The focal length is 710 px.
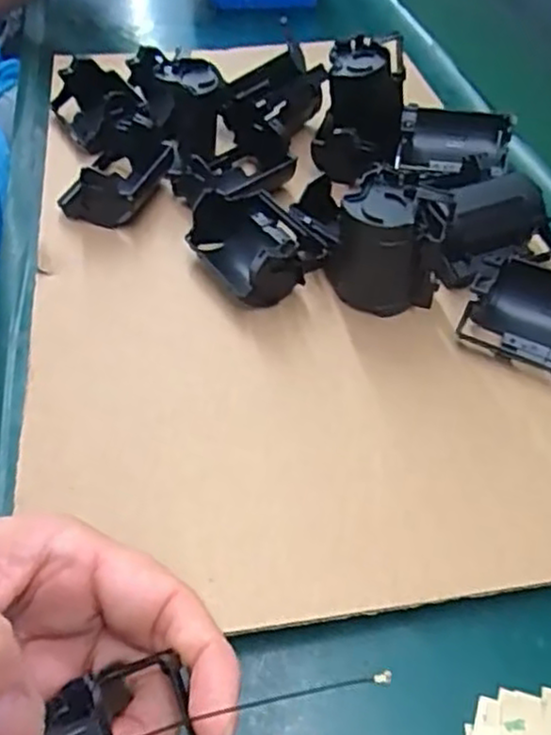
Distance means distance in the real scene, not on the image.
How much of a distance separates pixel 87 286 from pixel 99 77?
20.5 centimetres

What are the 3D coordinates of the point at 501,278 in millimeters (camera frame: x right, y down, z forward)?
(120, -48, 379)

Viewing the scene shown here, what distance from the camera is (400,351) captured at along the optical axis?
36.8 centimetres

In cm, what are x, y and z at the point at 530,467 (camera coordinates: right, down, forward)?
(11.2, 4.3, 31.6)

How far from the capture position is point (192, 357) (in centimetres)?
36.3

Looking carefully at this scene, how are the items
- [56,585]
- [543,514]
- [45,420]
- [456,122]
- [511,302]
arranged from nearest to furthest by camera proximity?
[56,585] < [543,514] < [45,420] < [511,302] < [456,122]

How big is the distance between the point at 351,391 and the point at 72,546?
181mm

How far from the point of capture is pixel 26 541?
189 millimetres

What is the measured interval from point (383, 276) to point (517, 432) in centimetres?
11.1

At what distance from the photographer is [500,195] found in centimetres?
39.7

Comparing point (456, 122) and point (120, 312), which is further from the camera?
point (456, 122)

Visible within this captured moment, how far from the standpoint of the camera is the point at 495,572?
27.8 centimetres

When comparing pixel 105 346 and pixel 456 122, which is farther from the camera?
pixel 456 122

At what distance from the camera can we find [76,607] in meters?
0.191

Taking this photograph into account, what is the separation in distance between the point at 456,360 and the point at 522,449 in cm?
6.0

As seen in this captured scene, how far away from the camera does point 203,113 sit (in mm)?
497

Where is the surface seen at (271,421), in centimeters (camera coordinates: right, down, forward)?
(-0.2, 2.5, 33.2)

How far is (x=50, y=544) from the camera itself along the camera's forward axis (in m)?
0.190

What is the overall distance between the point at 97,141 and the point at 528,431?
0.329 meters

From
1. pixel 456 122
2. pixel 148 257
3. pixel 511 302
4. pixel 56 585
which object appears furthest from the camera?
pixel 456 122

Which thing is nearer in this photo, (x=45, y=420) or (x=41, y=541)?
(x=41, y=541)

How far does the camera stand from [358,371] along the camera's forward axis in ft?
1.159

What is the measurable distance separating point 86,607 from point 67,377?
0.179 m
